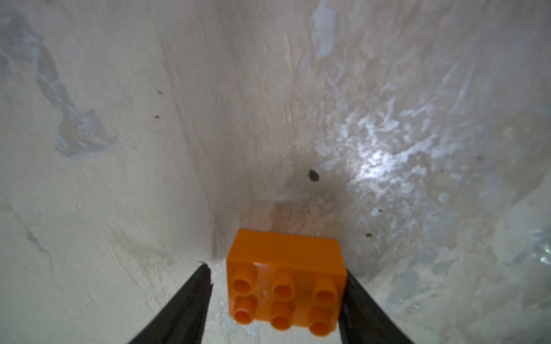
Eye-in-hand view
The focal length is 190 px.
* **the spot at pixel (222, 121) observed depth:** 8.3cm.
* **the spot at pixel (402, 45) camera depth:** 6.7cm.
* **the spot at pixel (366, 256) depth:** 9.4cm.
